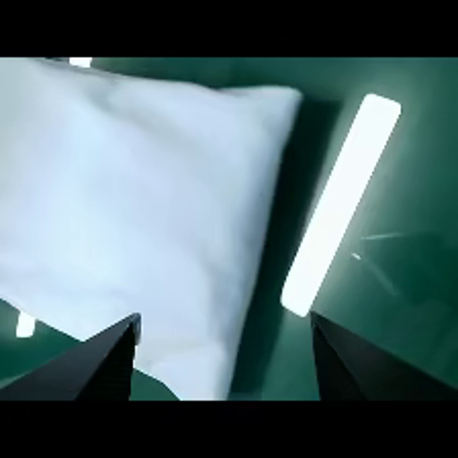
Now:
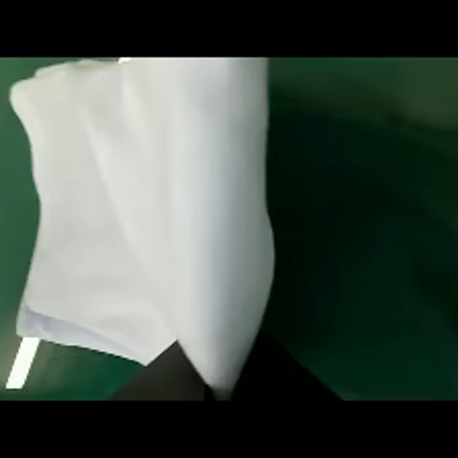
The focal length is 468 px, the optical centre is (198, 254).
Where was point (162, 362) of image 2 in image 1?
on the gripper
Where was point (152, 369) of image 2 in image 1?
on the gripper
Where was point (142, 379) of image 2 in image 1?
on the gripper
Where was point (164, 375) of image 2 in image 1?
on the gripper
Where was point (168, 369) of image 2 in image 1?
on the gripper
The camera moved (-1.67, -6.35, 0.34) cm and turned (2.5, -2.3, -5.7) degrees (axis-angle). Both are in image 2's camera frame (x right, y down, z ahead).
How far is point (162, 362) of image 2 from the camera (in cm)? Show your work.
In image 1: it moves with the camera, so can't triangulate
Estimated depth ≈ 12.3 cm
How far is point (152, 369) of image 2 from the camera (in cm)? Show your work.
In image 1: it moves with the camera, so can't triangulate
Estimated depth ≈ 12.0 cm
